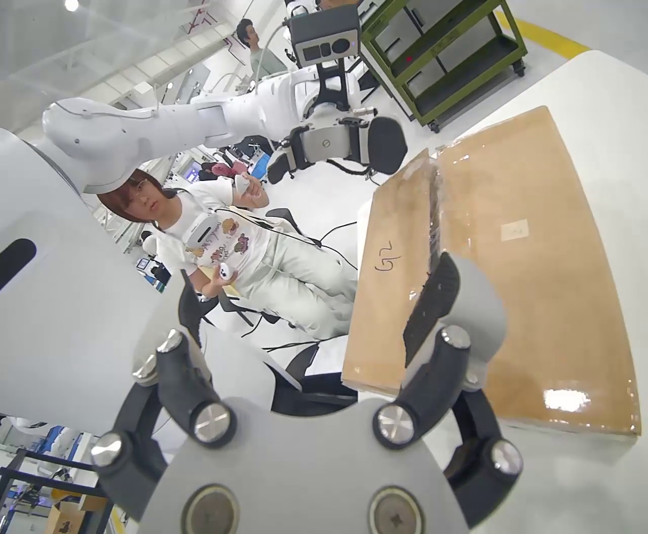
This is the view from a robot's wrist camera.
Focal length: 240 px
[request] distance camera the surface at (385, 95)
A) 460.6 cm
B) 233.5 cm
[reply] B)
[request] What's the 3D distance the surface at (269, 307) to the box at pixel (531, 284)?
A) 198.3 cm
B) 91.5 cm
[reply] B)
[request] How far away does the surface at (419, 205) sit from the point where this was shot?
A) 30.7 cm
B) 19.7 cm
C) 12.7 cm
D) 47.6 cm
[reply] A)
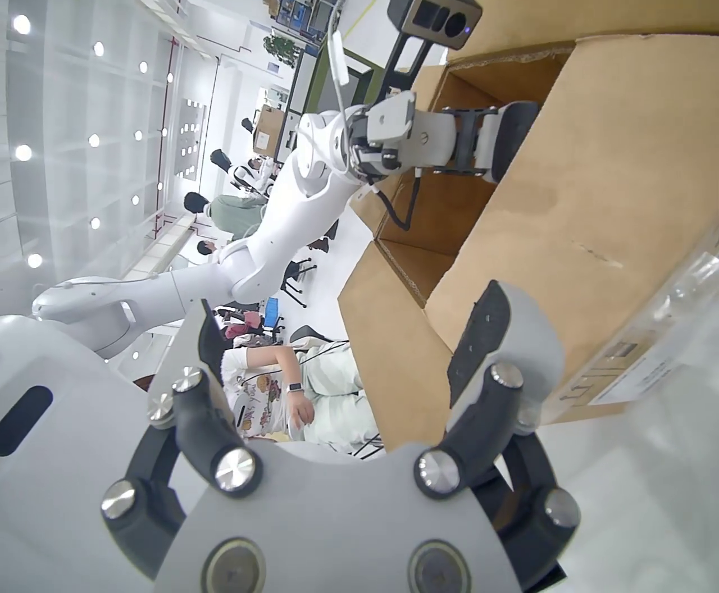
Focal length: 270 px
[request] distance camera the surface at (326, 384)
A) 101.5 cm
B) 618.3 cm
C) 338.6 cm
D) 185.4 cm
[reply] A)
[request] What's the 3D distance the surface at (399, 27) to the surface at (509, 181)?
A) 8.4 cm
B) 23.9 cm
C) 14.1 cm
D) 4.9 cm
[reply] C)
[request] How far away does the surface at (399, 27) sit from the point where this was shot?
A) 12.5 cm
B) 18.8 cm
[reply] B)
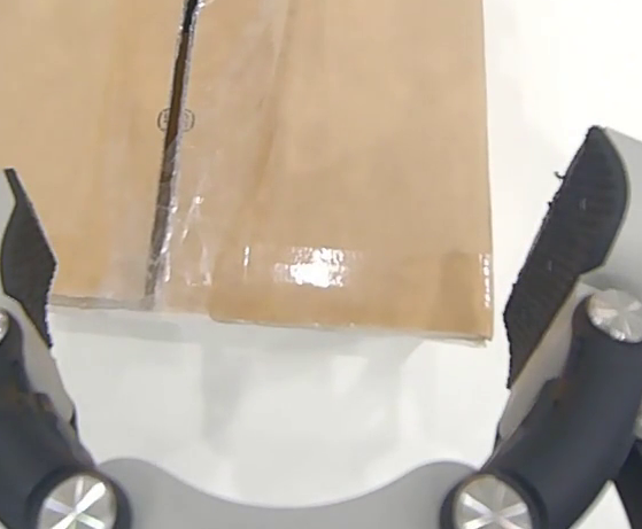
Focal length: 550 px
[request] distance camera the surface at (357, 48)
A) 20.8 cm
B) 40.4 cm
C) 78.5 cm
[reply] A)
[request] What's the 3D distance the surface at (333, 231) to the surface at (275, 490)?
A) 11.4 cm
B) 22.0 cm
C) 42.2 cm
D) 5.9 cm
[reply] B)
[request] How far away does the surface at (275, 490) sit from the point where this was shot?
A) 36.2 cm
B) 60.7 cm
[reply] A)
